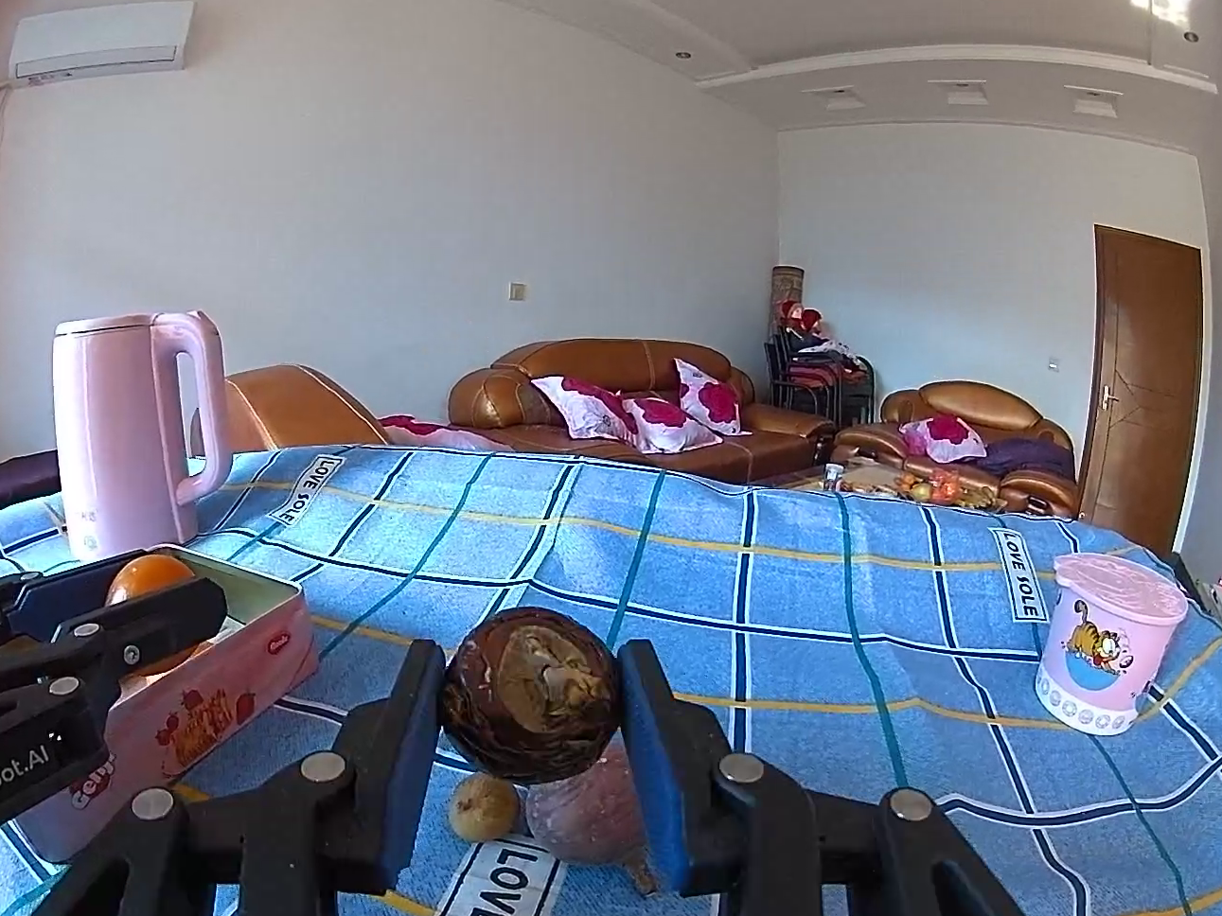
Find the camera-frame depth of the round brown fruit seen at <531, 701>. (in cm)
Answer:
11 centimetres, roughly.
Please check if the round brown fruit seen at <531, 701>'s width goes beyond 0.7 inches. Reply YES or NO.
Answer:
YES
